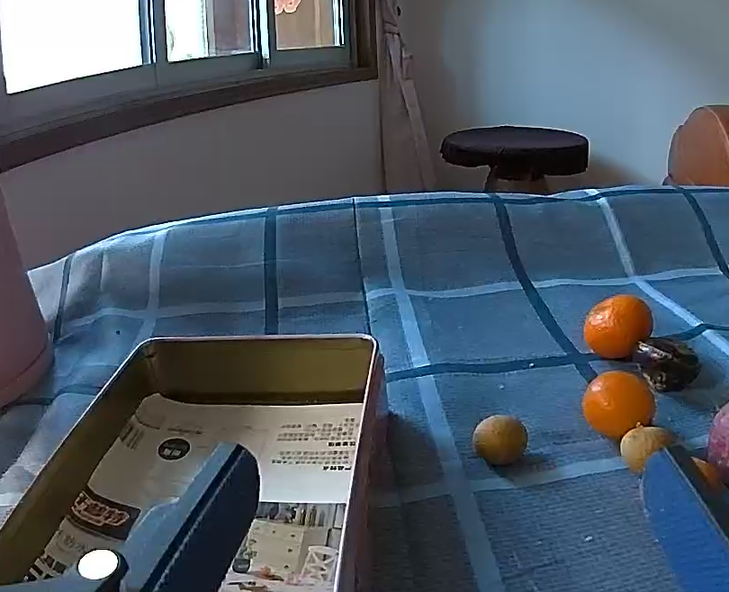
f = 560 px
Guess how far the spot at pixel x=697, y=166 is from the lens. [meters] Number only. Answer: 1.50
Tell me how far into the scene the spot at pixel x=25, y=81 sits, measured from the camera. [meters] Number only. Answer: 1.06
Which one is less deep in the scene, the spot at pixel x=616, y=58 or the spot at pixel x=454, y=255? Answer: spot at pixel x=454, y=255
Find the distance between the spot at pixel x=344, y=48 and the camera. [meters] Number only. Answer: 2.28
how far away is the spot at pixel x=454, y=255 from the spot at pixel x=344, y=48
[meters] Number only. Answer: 2.11
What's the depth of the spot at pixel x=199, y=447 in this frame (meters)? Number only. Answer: 0.29
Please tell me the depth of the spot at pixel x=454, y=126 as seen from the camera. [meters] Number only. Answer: 2.67
